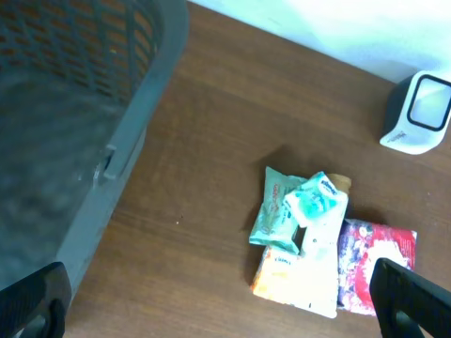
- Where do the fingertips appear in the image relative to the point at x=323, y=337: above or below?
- Above.
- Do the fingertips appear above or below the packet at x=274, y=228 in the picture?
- Below.
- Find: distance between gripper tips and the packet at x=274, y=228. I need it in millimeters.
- 377 mm.
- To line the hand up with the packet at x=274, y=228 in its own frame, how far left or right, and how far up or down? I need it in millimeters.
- Right by 79 mm / down by 210 mm.
